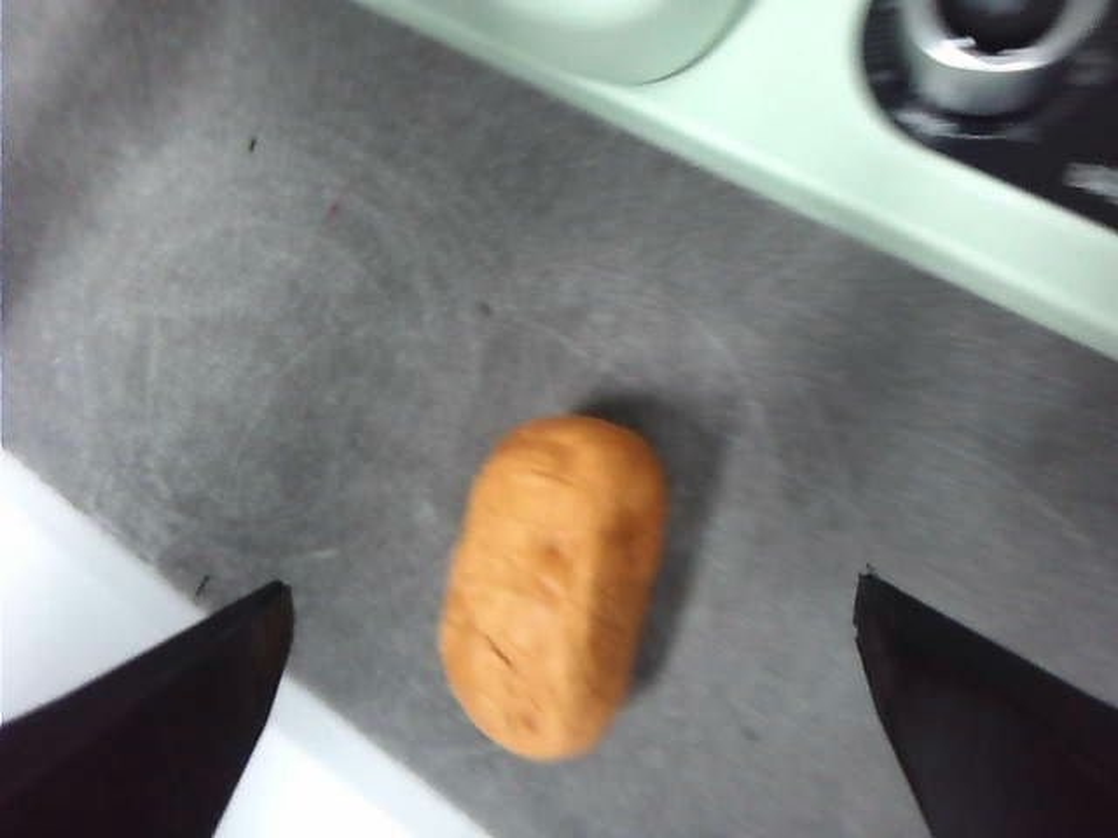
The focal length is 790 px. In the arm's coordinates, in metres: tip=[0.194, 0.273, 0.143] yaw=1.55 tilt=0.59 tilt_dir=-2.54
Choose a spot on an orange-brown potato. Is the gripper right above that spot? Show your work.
Orange-brown potato: at (556, 582)
Where the gripper would land: (716, 556)
Offset right in the picture ≈ -0.030 m
Offset up in the picture ≈ -0.004 m
Picture right, in the arm's axes = (cos(yaw), sin(yaw)) = (cos(1.55), sin(1.55)) = (0.021, 1.000)
Picture up, in the arm's axes = (-sin(yaw), cos(yaw)) = (-1.000, 0.021)
Move = offset right · picture right + offset up · picture up = -0.030 · (0.021, 1.000) + (-0.004) · (-1.000, 0.021) = (0.003, -0.030) m
New position = tip + move = (0.194, 0.273) + (0.003, -0.030) = (0.197, 0.243) m
Length of the move = √(0.003² + (-0.030)²) = 0.030 m
Lined up (within 0.02 m)? 0.030 ≥ 0.02, so no
